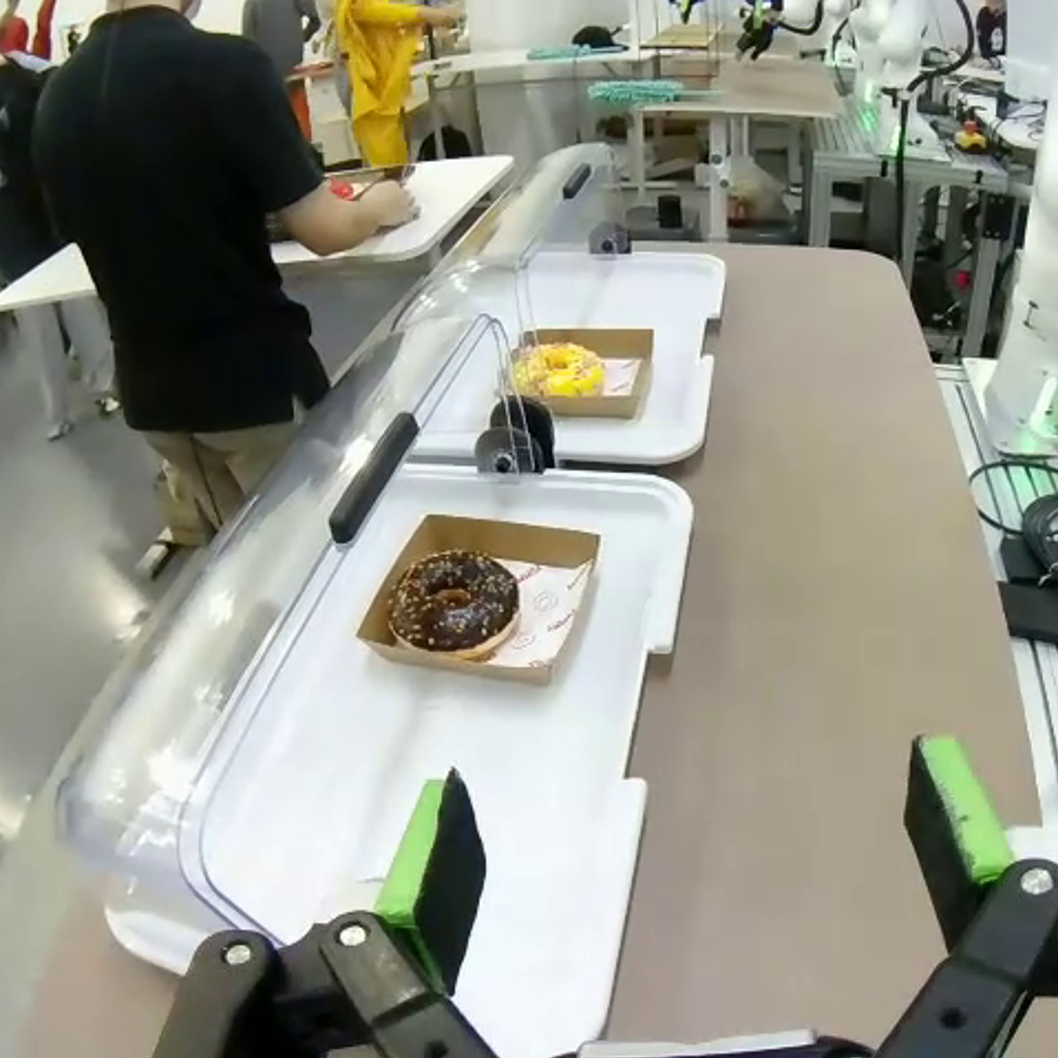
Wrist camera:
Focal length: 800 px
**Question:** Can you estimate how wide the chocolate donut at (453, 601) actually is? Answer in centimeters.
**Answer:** 9.1 centimeters.

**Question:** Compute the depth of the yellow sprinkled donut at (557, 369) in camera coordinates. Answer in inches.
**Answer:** 30.8 inches.

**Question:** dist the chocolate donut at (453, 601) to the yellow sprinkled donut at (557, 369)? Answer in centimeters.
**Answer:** 32.0 centimeters.

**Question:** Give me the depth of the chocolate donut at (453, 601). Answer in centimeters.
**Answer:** 54.9 centimeters.

